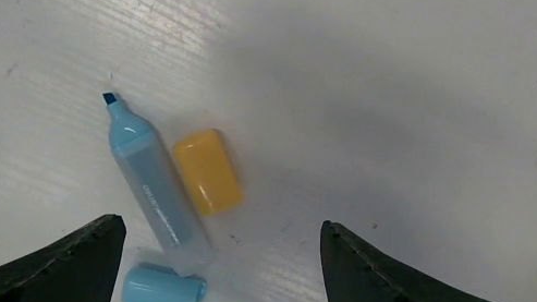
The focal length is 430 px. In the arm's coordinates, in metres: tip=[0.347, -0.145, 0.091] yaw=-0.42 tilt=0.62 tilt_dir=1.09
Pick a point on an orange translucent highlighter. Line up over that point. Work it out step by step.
Orange translucent highlighter: at (210, 182)
Going straight down, the gripper lands at: (218, 180)
Error right in the picture ~ -0.004 m
Error up in the picture ~ -0.001 m
Picture right, in the arm's axes = (cos(yaw), sin(yaw)) = (cos(-0.42), sin(-0.42)) = (0.913, -0.408)
Picture up, in the arm's axes = (-sin(yaw), cos(yaw)) = (0.408, 0.913)
Move = error right * picture right + error up * picture up = -0.004 * (0.913, -0.408) + (-0.001) * (0.408, 0.913) = (-0.004, 0.001) m
New position = tip + move = (0.347, -0.145) + (-0.004, 0.001) = (0.343, -0.144) m
Distance to move = sqrt((-0.004)**2 + 0.001**2) = 0.004 m
Lined up before moving (within 0.02 m)? 0.004 < 0.02, so yes
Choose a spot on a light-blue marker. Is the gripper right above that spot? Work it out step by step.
Light-blue marker: at (141, 155)
Going straight down, the gripper lands at: (218, 180)
Error right in the picture ~ -0.039 m
Error up in the picture ~ 0.011 m
Picture right, in the arm's axes = (cos(yaw), sin(yaw)) = (cos(-0.42), sin(-0.42)) = (0.913, -0.408)
Picture up, in the arm's axes = (-sin(yaw), cos(yaw)) = (0.408, 0.913)
Move = error right * picture right + error up * picture up = -0.039 * (0.913, -0.408) + 0.011 * (0.408, 0.913) = (-0.031, 0.026) m
New position = tip + move = (0.347, -0.145) + (-0.031, 0.026) = (0.316, -0.119) m
Distance to move = sqrt((-0.031)**2 + 0.026**2) = 0.040 m
Lined up (within 0.02 m)? 0.040 >= 0.02, so no
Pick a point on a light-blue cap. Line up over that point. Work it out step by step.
Light-blue cap: at (153, 288)
Going straight down, the gripper lands at: (218, 180)
Error right in the picture ~ -0.036 m
Error up in the picture ~ -0.060 m
Picture right, in the arm's axes = (cos(yaw), sin(yaw)) = (cos(-0.42), sin(-0.42)) = (0.913, -0.408)
Picture up, in the arm's axes = (-sin(yaw), cos(yaw)) = (0.408, 0.913)
Move = error right * picture right + error up * picture up = -0.036 * (0.913, -0.408) + (-0.060) * (0.408, 0.913) = (-0.057, -0.040) m
New position = tip + move = (0.347, -0.145) + (-0.057, -0.040) = (0.290, -0.185) m
Distance to move = sqrt((-0.057)**2 + (-0.040)**2) = 0.070 m
Lined up before moving (within 0.02 m)? 0.070 >= 0.02, so no
